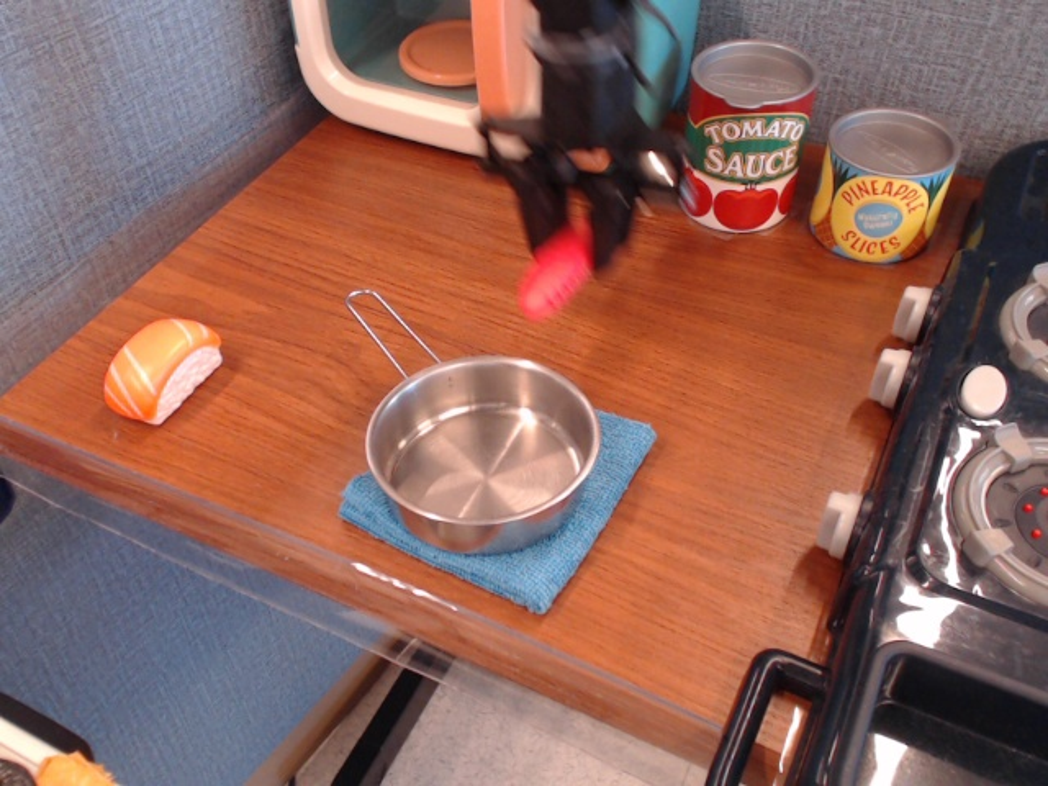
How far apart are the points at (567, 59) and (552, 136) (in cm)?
4.3
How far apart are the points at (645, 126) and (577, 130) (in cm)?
3.4
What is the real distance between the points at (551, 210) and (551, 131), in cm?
4.5
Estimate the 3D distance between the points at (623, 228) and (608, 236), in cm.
0.8
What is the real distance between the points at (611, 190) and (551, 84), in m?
0.052
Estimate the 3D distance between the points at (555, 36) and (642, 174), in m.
0.075
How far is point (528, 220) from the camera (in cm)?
46.1
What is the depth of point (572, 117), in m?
0.417
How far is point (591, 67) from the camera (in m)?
0.397
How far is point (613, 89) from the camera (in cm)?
41.7
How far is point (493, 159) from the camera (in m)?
0.458
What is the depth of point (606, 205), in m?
0.436
